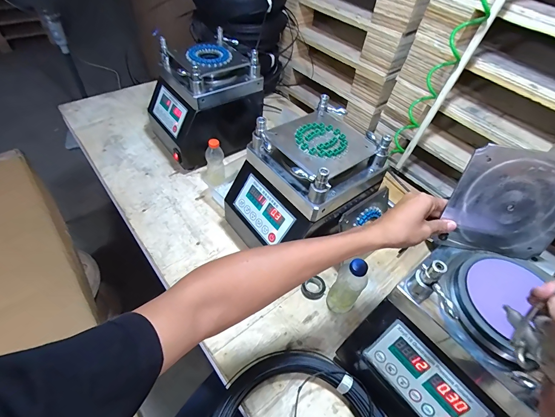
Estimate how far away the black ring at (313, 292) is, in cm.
65.5
